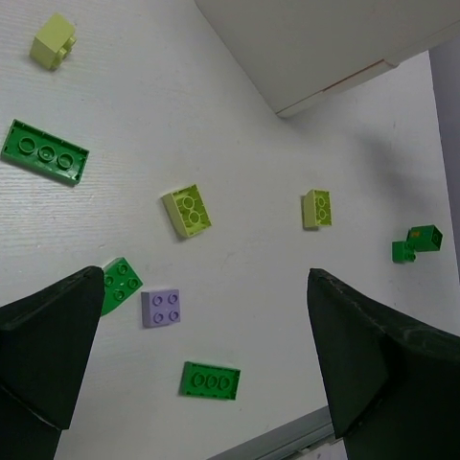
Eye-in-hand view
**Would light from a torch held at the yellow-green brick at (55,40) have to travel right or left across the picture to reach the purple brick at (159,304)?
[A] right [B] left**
A

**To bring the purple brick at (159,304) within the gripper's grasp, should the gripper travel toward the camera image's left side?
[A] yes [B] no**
A

